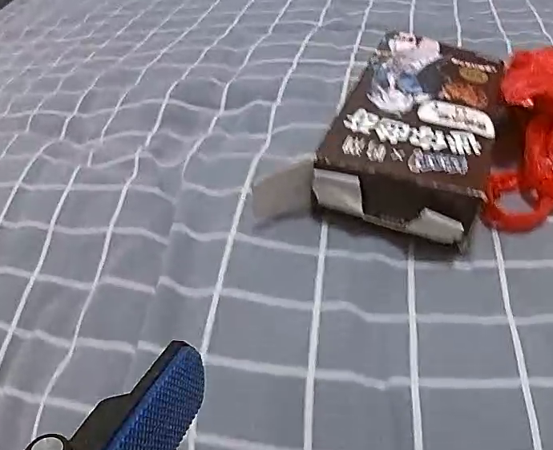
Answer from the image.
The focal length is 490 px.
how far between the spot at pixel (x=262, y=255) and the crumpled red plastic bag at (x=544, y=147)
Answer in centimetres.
18 centimeters
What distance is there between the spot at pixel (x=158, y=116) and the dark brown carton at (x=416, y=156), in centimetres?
22 centimeters
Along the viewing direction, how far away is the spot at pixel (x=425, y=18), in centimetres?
49 centimeters
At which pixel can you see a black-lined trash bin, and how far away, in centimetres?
I don't see a black-lined trash bin.
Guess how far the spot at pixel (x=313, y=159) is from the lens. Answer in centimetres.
25 centimeters
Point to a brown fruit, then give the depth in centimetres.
I don't see any brown fruit in this image.
